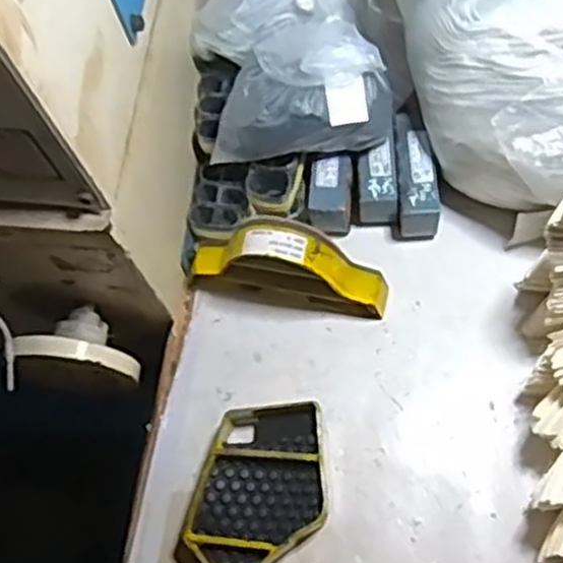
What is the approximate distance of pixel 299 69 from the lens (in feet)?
1.973

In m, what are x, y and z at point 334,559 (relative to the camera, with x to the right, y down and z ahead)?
(0.042, 0.214, 0.579)

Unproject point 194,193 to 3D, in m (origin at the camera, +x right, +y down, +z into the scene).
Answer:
(-0.070, -0.073, 0.687)

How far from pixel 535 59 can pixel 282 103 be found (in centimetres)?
19.4

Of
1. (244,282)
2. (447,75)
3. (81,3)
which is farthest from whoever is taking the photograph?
(244,282)

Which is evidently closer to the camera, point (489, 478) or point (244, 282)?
point (489, 478)

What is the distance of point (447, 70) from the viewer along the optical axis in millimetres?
576

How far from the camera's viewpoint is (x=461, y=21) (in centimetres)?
55.6

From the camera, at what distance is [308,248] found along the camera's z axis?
0.592 meters

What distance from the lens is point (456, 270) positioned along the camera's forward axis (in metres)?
0.661

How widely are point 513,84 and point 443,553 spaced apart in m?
0.359

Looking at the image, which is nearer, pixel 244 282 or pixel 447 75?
pixel 447 75

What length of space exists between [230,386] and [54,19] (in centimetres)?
32.2

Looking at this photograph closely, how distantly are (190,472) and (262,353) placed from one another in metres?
0.112

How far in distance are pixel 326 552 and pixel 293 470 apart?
6.8cm

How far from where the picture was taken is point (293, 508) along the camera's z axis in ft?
1.903

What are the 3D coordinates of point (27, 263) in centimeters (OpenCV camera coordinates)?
(-17.8, -1.1, 60.0)

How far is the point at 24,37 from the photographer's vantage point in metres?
0.388

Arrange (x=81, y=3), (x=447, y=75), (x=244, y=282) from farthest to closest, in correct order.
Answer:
(x=244, y=282) > (x=447, y=75) > (x=81, y=3)

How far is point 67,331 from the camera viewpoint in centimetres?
63.1

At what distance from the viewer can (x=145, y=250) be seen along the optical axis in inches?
23.67

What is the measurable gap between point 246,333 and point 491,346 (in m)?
0.209
